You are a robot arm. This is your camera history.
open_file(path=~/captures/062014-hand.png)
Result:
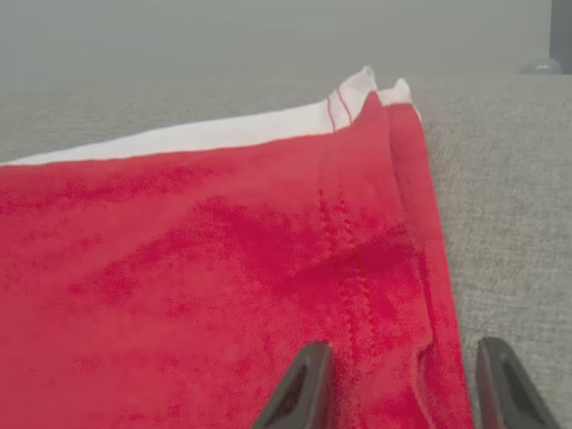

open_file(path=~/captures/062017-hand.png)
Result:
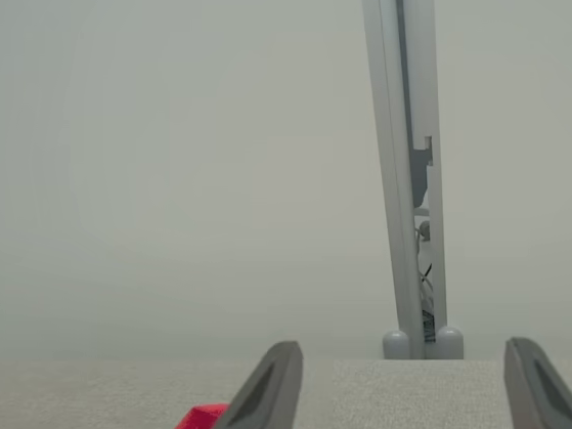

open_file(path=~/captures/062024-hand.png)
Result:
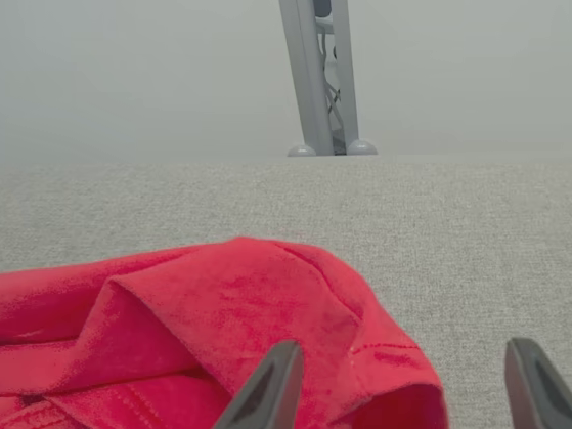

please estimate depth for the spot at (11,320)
18.3 centimeters
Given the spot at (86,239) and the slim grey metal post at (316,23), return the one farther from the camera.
the slim grey metal post at (316,23)
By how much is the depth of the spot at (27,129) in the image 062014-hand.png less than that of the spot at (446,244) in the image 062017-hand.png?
37.3 centimeters
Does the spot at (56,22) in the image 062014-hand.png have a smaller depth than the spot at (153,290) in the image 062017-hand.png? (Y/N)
Y
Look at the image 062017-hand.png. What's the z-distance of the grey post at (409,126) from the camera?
62.1 centimeters
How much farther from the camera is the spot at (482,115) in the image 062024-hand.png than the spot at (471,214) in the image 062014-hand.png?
48.8 centimeters
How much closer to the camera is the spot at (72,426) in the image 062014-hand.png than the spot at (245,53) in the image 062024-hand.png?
53.3 centimeters
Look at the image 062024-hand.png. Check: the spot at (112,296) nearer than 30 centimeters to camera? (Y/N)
Y
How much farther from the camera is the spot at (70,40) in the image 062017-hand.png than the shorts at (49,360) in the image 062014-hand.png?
59.2 centimeters
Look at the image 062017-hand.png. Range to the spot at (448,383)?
36.0 centimeters
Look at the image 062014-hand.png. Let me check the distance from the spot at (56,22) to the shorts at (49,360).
62.6 centimeters
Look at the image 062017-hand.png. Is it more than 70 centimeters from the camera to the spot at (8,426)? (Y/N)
N
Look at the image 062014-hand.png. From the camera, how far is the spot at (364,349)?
10.1 centimeters
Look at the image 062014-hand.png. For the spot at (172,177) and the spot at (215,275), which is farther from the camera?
the spot at (172,177)
